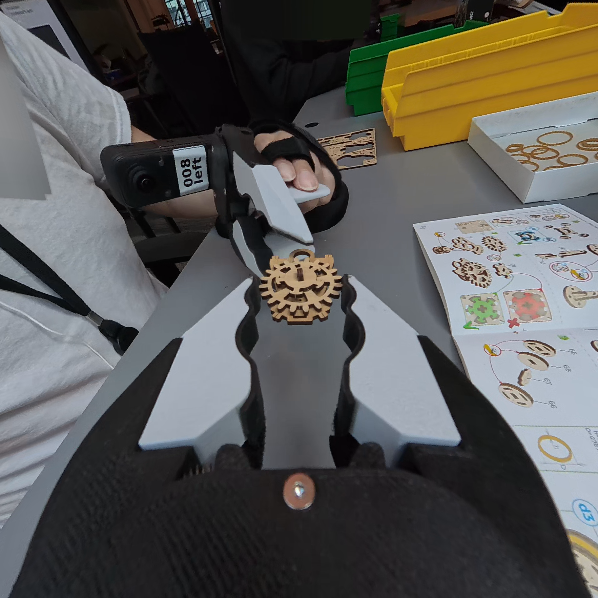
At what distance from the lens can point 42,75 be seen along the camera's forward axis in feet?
0.949

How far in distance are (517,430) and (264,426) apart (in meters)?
0.153

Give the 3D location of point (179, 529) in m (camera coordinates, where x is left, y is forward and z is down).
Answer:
(0.020, 0.046, 0.038)

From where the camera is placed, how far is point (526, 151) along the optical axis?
351 millimetres

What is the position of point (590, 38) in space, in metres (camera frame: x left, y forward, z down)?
(-0.342, 0.314, -0.305)

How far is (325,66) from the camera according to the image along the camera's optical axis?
0.853 metres

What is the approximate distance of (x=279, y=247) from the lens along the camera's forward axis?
218 millimetres

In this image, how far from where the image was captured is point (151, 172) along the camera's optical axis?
0.717 ft

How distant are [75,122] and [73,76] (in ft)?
0.154

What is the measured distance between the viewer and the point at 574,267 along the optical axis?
0.654 feet

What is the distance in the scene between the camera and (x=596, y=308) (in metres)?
0.182

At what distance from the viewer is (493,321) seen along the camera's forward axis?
19.6cm

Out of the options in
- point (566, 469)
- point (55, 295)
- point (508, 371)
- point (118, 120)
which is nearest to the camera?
point (566, 469)

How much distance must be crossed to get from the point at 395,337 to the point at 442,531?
0.178 ft

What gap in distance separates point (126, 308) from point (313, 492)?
13.60 inches

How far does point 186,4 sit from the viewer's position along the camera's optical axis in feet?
14.990

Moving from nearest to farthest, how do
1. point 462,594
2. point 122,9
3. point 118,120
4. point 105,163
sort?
1. point 462,594
2. point 105,163
3. point 118,120
4. point 122,9

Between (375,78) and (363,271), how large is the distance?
56.3cm

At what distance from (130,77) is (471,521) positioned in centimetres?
569.5

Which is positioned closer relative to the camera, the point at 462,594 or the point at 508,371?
the point at 462,594

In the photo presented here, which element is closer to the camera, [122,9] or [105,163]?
[105,163]

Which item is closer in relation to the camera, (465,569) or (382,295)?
(465,569)

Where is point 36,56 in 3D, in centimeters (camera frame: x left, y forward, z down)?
(26.7, 28.6, -24.7)
